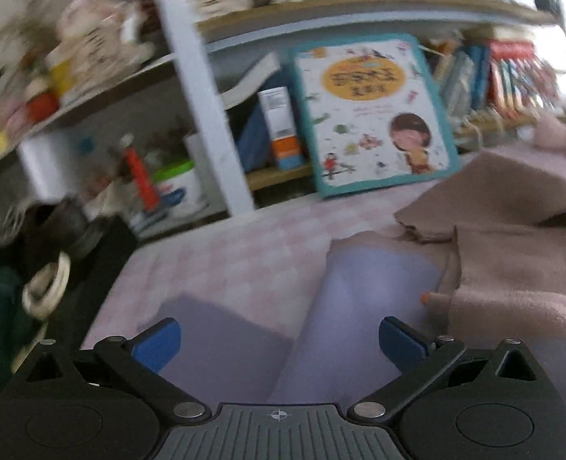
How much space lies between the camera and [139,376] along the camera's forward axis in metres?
0.068

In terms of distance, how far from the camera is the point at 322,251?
0.353 metres

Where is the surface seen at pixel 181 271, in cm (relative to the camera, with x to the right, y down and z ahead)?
(-13.7, 5.5, 39.6)

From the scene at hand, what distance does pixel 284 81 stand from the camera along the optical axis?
49.8 cm

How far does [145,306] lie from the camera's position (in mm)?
343

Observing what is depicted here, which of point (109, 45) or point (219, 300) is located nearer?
point (219, 300)

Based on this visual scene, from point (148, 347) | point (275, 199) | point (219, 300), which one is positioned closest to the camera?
point (148, 347)

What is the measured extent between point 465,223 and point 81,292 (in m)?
0.477

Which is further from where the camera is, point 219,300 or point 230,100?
point 230,100

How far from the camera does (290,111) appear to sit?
0.494 meters

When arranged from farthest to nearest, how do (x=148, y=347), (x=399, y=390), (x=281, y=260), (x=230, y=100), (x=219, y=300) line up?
(x=230, y=100)
(x=281, y=260)
(x=219, y=300)
(x=148, y=347)
(x=399, y=390)

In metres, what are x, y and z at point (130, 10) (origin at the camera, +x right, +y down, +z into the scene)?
(-0.241, -0.356, 0.355)

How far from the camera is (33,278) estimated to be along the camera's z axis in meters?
0.370

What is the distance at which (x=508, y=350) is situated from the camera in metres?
0.070

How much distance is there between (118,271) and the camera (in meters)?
0.440

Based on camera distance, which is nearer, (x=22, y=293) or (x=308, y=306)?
(x=308, y=306)

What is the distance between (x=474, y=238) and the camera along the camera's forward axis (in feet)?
0.881

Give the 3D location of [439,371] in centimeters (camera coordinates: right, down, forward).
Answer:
(4.2, 3.7, 6.9)

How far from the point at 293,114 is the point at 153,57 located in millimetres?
274

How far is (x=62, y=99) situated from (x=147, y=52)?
0.200 m

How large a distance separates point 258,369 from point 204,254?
24.1 cm

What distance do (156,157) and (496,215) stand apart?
2.025 feet

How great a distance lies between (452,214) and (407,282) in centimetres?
11.6
